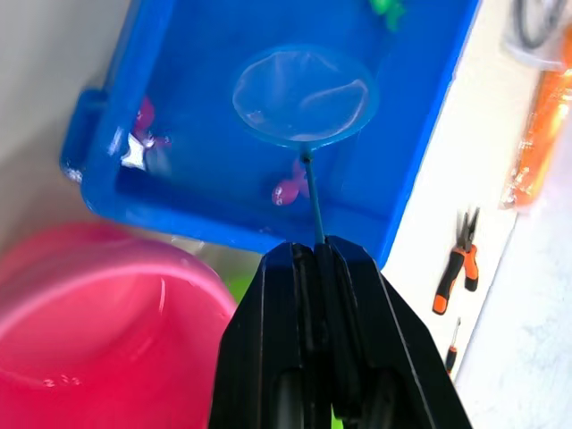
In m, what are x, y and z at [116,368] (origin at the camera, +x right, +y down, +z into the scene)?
(-0.099, 0.092, 0.205)

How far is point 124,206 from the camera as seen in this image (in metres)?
0.15

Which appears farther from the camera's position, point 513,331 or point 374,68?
point 513,331

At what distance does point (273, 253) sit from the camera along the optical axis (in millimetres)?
80

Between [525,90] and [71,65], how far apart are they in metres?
0.52

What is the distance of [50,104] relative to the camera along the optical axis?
16.6 centimetres

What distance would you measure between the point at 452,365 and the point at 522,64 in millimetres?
478

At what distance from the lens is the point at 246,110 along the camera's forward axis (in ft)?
0.60

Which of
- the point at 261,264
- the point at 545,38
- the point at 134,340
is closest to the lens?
the point at 261,264

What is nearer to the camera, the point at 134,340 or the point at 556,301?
the point at 134,340

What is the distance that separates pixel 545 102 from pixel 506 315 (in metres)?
0.35

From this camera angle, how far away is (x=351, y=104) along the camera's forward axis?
7.42 inches

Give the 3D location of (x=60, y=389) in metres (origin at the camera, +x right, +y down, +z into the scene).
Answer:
(-0.123, 0.097, 0.190)

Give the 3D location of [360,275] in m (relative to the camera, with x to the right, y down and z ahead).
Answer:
(0.015, 0.013, 0.069)

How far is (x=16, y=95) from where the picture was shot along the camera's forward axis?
0.16m

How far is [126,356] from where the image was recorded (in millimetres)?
208

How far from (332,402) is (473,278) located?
1.747ft

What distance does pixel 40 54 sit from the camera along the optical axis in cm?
16.0

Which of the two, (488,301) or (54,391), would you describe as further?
(488,301)

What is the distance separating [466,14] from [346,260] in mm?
251

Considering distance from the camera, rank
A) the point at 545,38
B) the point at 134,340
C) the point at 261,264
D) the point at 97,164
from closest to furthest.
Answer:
the point at 261,264
the point at 97,164
the point at 134,340
the point at 545,38

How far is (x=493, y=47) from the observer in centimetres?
39.6

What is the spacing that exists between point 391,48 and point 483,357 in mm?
577
